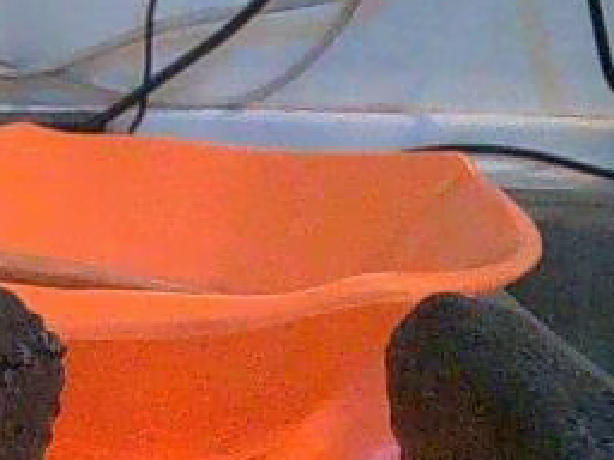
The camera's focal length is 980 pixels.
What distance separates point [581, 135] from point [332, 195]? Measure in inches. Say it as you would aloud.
Fourteen inches.
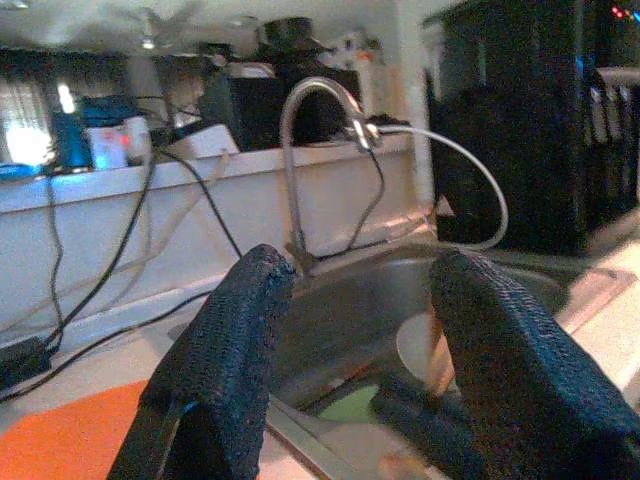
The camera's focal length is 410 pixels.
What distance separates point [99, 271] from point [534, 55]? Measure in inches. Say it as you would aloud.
Twenty-nine inches.
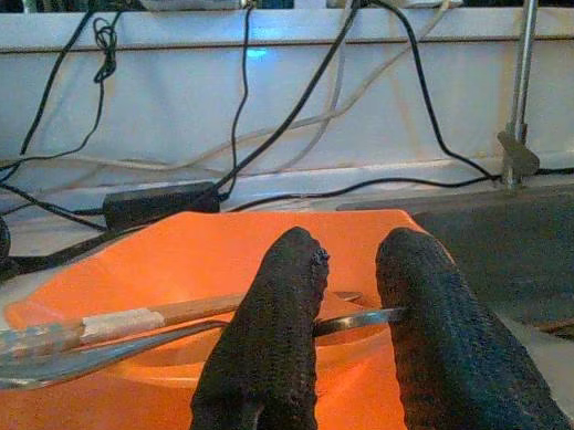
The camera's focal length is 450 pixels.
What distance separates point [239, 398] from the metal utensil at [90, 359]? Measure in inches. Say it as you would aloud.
Four inches.
